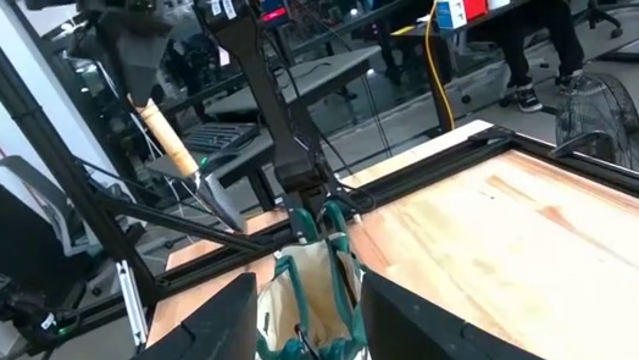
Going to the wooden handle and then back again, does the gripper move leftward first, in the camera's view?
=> yes
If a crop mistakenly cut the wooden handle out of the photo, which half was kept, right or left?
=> right
